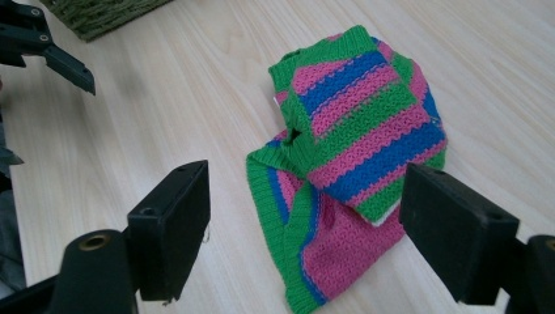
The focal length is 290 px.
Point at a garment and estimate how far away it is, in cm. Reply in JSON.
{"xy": [355, 101], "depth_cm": 17.2}
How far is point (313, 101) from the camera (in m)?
0.18
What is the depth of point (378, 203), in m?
0.17
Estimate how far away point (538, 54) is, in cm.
23.1
